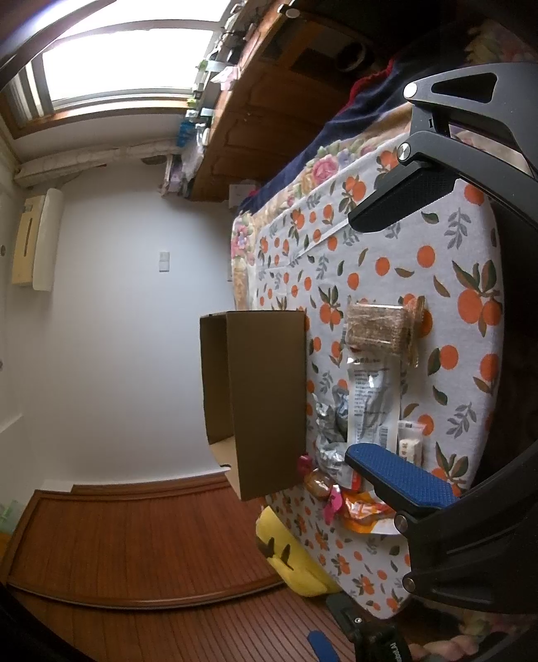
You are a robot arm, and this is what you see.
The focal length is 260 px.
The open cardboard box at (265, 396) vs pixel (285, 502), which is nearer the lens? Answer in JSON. {"result": "open cardboard box at (265, 396)"}
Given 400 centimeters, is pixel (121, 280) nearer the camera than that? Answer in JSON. {"result": true}
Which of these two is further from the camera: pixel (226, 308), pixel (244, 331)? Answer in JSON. {"result": "pixel (226, 308)"}
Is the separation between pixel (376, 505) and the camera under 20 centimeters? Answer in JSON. {"result": false}
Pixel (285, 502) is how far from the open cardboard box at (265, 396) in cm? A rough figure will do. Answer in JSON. {"result_cm": 31}
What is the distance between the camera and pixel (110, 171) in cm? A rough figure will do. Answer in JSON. {"result_cm": 161}
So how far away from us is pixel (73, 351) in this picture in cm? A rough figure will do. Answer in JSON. {"result_cm": 163}
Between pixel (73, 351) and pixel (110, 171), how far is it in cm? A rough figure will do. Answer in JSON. {"result_cm": 166}
